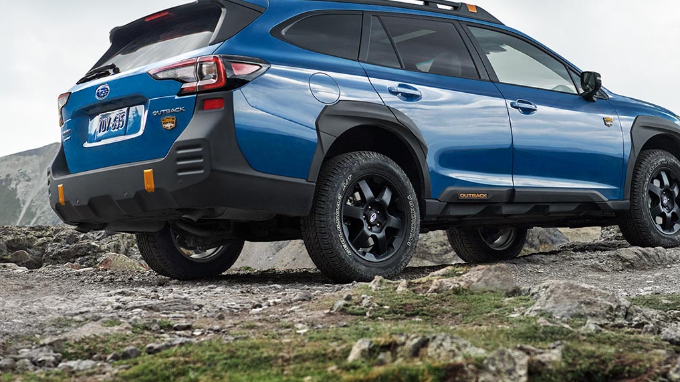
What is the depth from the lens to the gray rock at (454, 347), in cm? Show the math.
Opposite edges: (424, 349), (487, 353)
Real span across the view: about 22.5 cm
Span in the image = sqrt((487 - 424)^2 + (353 - 349)^2) = 63 px
Focal length: about 970 px
Depth = focal length * real span / span in the image = 970 * 22.5 / 63 = 346.4 cm
